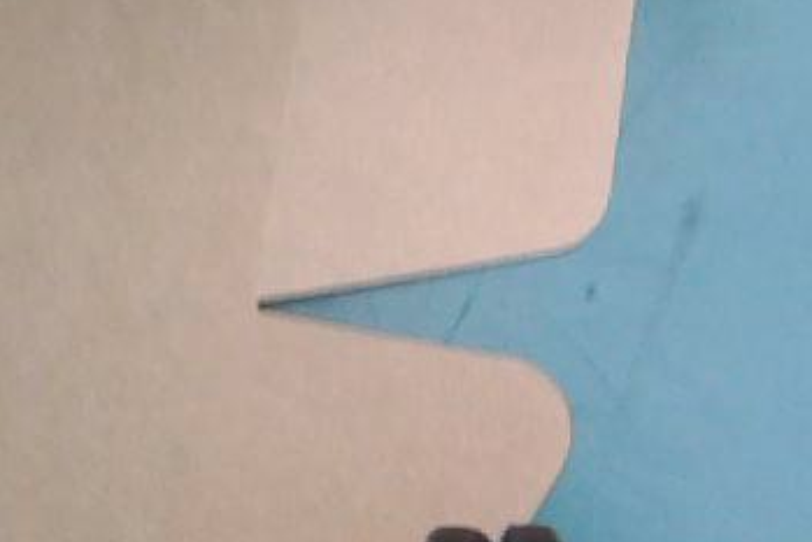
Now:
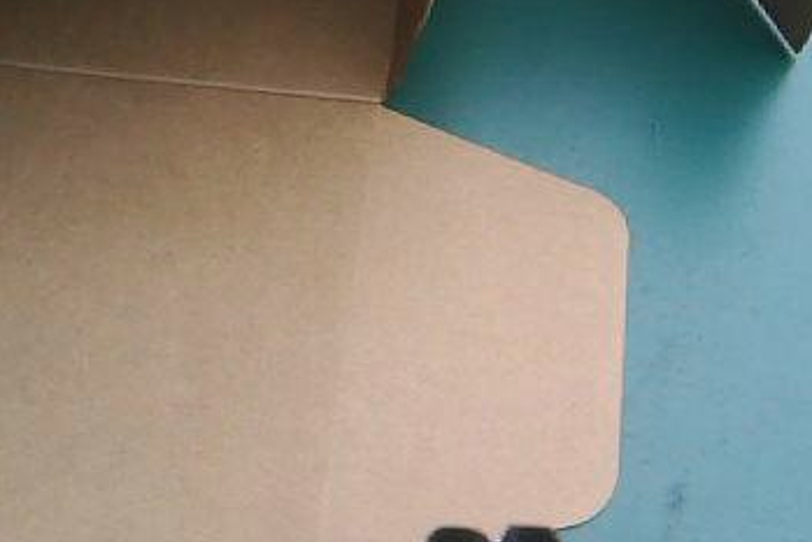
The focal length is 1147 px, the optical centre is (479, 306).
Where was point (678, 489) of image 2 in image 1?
[688, 205]
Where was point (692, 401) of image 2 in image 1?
[713, 101]
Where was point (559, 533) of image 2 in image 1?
[545, 252]
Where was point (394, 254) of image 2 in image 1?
out of view
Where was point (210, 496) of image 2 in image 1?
[141, 197]
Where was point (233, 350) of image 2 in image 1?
[167, 26]
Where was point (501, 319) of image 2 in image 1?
out of view
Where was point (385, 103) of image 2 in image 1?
out of view
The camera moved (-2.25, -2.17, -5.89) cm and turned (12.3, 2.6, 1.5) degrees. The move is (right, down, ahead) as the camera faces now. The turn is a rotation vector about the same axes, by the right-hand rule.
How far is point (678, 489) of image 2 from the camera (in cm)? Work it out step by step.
Same point in image 1: (688, 205)
Lens distortion: small
Without the rotation = (688, 205) rotated by (-12.3, -2.6, -1.5) degrees = (636, 447)
Shift in x = 636 - 678 = -42 px
Pixels from centre = 636 - 479 = 157 px
Depth = (focal length · move right - pixels from centre · move ahead) / shift = (1147 · (-2.25) - 157 · (-5.89)) / (-42) = (-2580.75 - (-924.73)) / (-42) = -1656.02 / (-42) = 39.4 cm
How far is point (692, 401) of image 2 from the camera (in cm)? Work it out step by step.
Same point in image 1: (713, 101)
Lens distortion: small
Without the rotation = (713, 101) rotated by (-12.3, -2.6, -1.5) degrees = (654, 345)
Shift in y = 345 - 401 = -56 px
Pixels from centre = 345 - 306 = 39 px
Depth = (focal length · move down - pixels from centre · move ahead) / shift = (1147 · (-2.17) - 39 · (-5.89)) / (-56) = (-2488.99 - (-229.71)) / (-56) = -2259.28 / (-56) = 40.3 cm
